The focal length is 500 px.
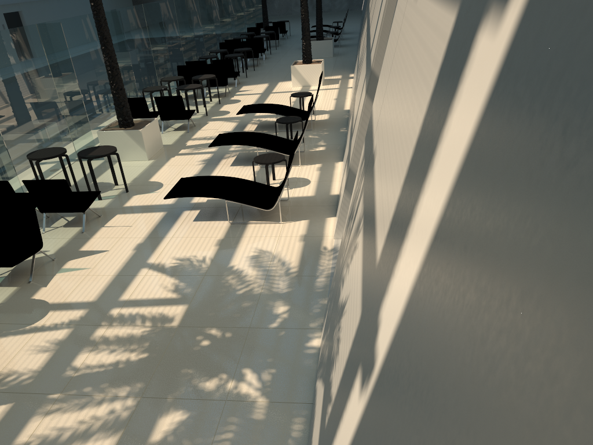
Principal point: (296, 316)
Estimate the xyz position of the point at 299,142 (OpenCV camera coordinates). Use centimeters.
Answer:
(5, -333, 969)

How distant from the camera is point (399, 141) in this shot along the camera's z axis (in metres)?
2.11

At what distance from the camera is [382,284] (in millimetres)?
1823

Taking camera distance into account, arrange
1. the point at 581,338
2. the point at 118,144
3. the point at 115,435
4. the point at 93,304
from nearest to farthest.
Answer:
the point at 581,338
the point at 115,435
the point at 93,304
the point at 118,144

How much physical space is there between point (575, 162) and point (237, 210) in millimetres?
8032

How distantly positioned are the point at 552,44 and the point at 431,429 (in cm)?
63

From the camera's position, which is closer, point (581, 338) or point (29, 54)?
point (581, 338)

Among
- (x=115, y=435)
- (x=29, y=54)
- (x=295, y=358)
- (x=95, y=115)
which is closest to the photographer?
(x=115, y=435)

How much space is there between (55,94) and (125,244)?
17.0 ft

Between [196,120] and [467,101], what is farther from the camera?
[196,120]

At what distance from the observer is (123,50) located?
12.5m

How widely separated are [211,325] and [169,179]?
5232 millimetres

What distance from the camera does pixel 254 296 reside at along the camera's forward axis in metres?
6.10

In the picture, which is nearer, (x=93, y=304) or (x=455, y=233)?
(x=455, y=233)

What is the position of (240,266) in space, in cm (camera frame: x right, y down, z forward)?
(-75, -67, 674)

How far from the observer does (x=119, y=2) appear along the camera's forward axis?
3741 cm

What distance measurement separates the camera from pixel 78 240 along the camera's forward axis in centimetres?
775

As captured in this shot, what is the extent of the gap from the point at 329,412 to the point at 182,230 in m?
5.65

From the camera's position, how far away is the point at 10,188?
769cm

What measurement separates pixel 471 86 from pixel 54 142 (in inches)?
441

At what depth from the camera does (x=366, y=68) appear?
719 centimetres

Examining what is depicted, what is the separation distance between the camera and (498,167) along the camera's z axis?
826 mm

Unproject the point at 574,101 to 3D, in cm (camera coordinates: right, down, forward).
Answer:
(33, -26, 60)
